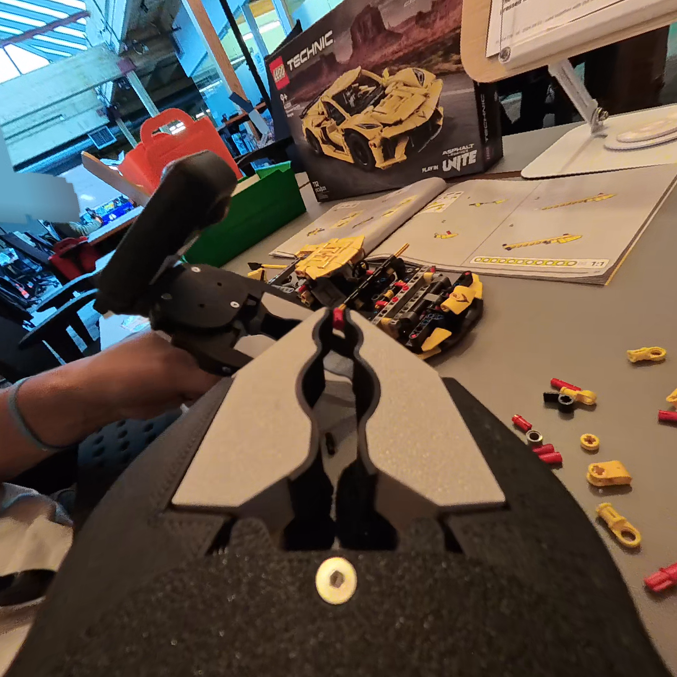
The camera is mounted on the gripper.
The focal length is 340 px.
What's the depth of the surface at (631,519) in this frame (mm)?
138 mm from the camera.
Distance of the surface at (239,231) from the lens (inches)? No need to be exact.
28 in or so.
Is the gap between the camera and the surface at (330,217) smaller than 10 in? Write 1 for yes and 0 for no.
0
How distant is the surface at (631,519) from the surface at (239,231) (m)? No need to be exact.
Estimated: 0.71 m.
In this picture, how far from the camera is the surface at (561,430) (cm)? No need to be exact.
The depth is 18 cm.
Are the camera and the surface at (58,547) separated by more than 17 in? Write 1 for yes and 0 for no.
0
